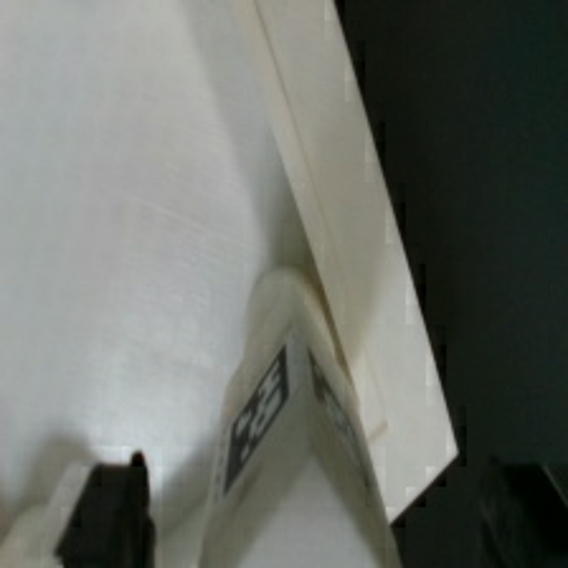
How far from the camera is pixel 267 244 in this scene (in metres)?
0.158

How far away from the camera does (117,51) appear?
14.3 cm

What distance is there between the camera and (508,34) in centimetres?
15.4

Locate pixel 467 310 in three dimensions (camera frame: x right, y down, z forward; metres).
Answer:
(0.076, 0.007, 0.169)

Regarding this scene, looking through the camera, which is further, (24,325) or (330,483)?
(24,325)

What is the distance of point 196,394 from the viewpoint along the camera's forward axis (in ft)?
0.541

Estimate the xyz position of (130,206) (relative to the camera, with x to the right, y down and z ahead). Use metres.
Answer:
(-0.060, -0.015, 0.152)

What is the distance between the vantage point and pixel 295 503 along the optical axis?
0.238 feet

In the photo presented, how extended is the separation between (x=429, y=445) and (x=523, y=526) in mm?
75

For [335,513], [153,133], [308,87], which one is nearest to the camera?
[335,513]

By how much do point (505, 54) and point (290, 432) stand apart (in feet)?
0.422

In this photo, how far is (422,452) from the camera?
14.6 centimetres

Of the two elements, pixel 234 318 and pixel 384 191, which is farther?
pixel 234 318

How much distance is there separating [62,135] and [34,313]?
4.1cm

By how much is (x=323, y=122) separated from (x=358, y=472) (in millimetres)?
63

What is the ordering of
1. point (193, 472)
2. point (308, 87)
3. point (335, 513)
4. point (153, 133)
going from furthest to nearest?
point (193, 472) > point (153, 133) > point (308, 87) > point (335, 513)

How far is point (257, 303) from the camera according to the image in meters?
0.154

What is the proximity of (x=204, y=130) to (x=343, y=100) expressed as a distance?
5.4cm

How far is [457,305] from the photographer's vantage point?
0.168 meters

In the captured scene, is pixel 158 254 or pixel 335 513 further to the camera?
pixel 158 254

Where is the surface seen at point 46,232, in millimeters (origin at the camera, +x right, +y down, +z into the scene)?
(-91, -10, 151)

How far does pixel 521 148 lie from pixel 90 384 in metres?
0.181

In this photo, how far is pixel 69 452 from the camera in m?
0.165
